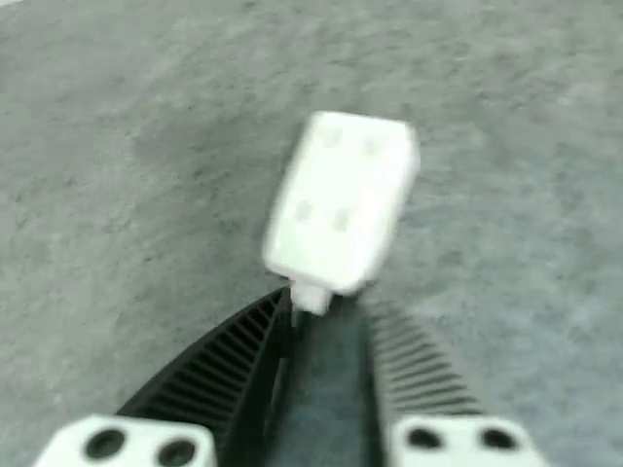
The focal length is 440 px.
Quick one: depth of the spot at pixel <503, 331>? 3.9 in
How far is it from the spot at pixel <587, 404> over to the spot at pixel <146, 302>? 4.6 in
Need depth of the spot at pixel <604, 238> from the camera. 3.9 in
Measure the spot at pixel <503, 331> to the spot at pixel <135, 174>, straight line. 4.9 in
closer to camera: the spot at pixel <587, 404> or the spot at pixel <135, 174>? the spot at pixel <587, 404>
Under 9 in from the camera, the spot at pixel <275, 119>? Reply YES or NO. YES
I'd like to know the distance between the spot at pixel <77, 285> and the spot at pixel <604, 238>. 5.9 in
